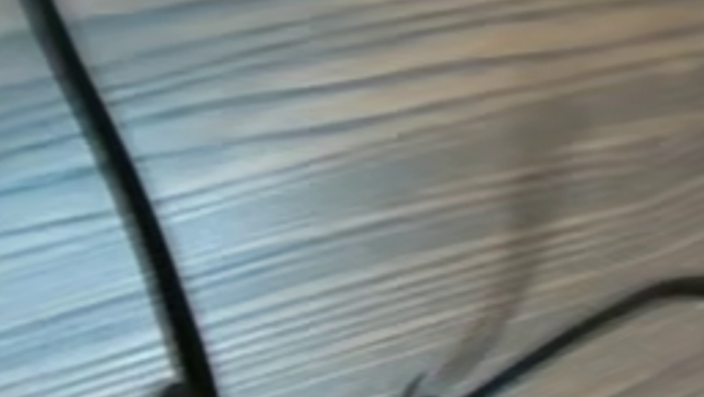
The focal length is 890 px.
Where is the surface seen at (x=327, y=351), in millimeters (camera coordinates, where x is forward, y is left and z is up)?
(223, 6, -37)

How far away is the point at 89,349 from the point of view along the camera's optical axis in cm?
19.5

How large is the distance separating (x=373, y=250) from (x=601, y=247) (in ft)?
0.22

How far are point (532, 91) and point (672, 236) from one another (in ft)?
0.25

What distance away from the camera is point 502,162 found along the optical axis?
0.21 meters

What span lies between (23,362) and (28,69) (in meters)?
0.07

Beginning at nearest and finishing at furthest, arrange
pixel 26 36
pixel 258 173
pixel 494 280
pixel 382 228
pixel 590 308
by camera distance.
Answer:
pixel 26 36 → pixel 258 173 → pixel 382 228 → pixel 494 280 → pixel 590 308

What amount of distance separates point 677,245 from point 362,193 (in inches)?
4.10

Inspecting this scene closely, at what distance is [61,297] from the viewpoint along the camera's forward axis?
184 mm

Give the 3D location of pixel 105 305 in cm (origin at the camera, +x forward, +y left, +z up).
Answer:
(19.0, 5.2, -2.2)

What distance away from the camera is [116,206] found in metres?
0.18

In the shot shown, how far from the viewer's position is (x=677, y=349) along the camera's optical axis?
0.28 metres

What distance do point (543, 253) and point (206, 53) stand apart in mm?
110

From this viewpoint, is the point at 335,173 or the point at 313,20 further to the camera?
the point at 335,173

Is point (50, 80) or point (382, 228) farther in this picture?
point (382, 228)

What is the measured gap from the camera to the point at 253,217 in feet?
0.63

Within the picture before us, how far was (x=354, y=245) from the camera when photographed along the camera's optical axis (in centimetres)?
20.7

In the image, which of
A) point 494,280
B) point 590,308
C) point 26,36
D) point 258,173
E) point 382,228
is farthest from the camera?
point 590,308

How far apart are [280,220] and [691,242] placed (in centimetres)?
12.5

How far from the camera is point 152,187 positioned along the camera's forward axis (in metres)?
0.18

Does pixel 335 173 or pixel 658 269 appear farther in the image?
pixel 658 269

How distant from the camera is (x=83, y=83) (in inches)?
6.27

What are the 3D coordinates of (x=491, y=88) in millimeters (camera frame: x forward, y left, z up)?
(196, -30, 24)
